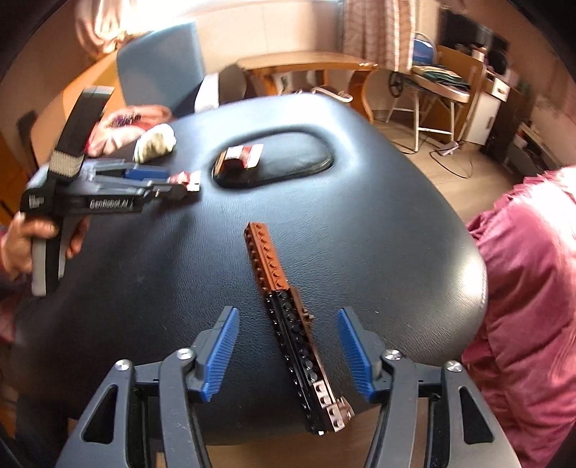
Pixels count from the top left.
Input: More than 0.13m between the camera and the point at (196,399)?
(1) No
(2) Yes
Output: 1
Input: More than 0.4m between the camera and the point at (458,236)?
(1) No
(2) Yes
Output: 1
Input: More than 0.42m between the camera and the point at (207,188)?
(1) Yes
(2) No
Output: 2
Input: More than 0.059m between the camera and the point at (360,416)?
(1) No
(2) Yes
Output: 2
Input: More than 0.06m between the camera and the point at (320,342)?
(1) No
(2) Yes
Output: 2
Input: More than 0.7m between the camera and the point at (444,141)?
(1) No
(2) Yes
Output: 2
